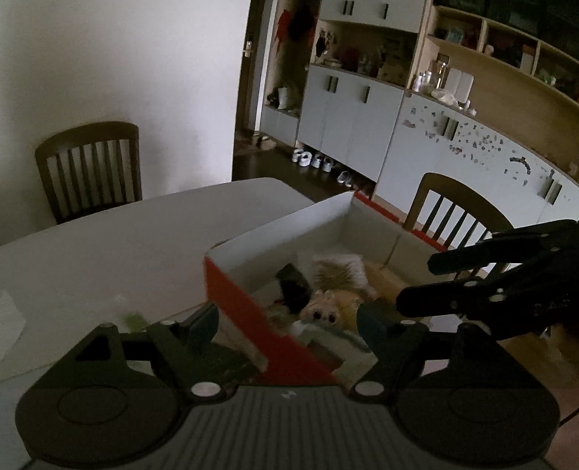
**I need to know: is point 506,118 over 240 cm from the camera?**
No.

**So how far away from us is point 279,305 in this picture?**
About 35.5 cm.

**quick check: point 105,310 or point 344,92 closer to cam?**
Point 105,310.

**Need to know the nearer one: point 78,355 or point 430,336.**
Point 78,355.

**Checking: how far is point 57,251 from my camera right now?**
About 35.5 cm.

